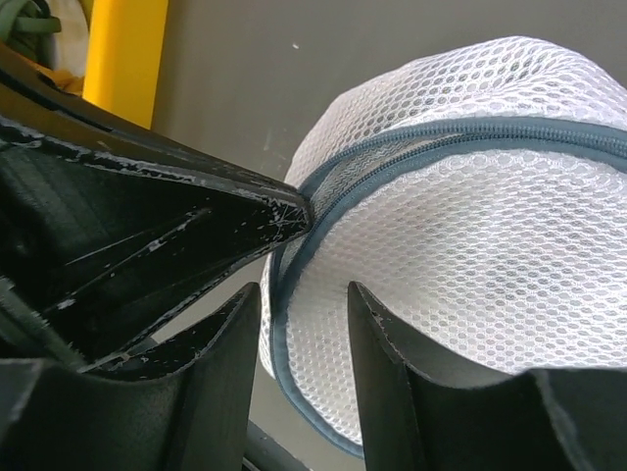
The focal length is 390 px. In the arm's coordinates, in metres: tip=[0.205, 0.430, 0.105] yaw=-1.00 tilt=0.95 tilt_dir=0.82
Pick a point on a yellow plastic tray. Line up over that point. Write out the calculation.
Yellow plastic tray: pixel (127, 28)
Spot straight below the gripper: (303, 290)
Offset right in the picture ≈ -0.127 m
Offset up in the picture ≈ 0.148 m
Picture right, in the arm's axes = (cos(yaw), sin(yaw)) = (cos(-1.00), sin(-1.00)) = (0.540, -0.841)
Picture up, in the arm's axes = (-sin(yaw), cos(yaw)) = (0.841, 0.540)
Move = offset right × picture right + offset up × picture up = -0.127 × (0.540, -0.841) + 0.148 × (0.841, 0.540) = (0.056, 0.187) m
New position = tip + move = (0.205, 0.430) + (0.056, 0.187) = (0.261, 0.617) m
Length of the move = √(0.056² + 0.187²) = 0.195 m
Lined up already (within 0.02 m)? 0.195 ≥ 0.02, so no
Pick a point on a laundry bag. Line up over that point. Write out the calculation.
Laundry bag: pixel (462, 179)
Spot straight below the gripper: (303, 290)
Offset right in the picture ≈ 0.058 m
Offset up in the picture ≈ 0.038 m
Picture right, in the arm's axes = (cos(yaw), sin(yaw)) = (cos(-1.00), sin(-1.00)) = (0.540, -0.841)
Picture up, in the arm's axes = (-sin(yaw), cos(yaw)) = (0.841, 0.540)
Move = offset right × picture right + offset up × picture up = 0.058 × (0.540, -0.841) + 0.038 × (0.841, 0.540) = (0.063, -0.028) m
New position = tip + move = (0.205, 0.430) + (0.063, -0.028) = (0.268, 0.402) m
Length of the move = √(0.063² + (-0.028)²) = 0.069 m
Lined up already (within 0.02 m)? 0.069 ≥ 0.02, so no
